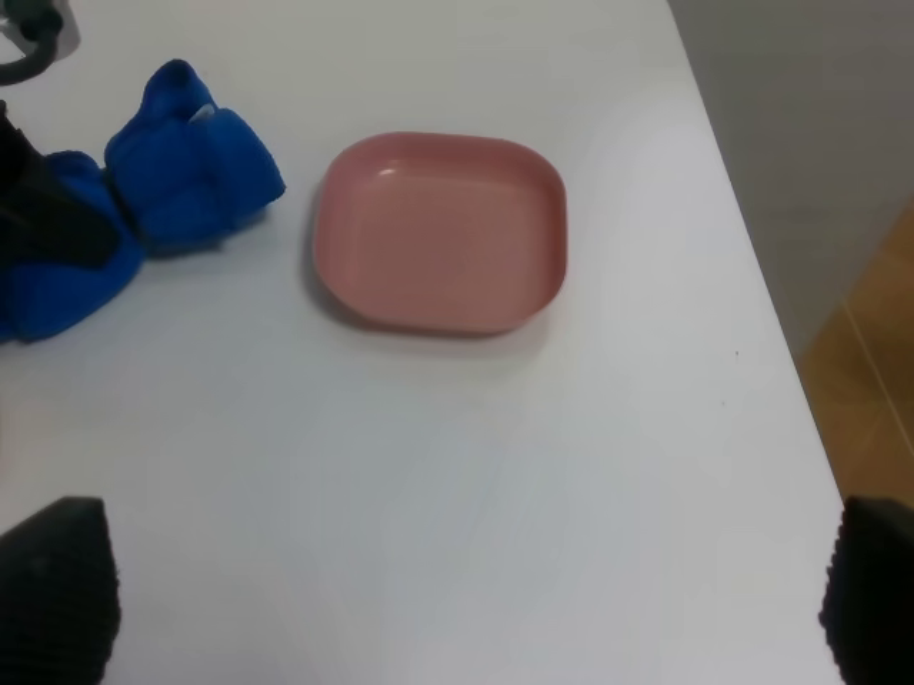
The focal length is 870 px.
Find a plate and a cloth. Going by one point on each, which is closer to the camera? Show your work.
Plate: pixel (439, 231), depth ≈ 51.7 cm
Cloth: pixel (177, 180), depth ≈ 45.0 cm
Depths: 45.0 < 51.7
Closer to the camera: cloth
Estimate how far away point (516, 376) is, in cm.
46.0
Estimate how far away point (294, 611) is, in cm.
37.4
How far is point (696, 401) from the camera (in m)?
0.462
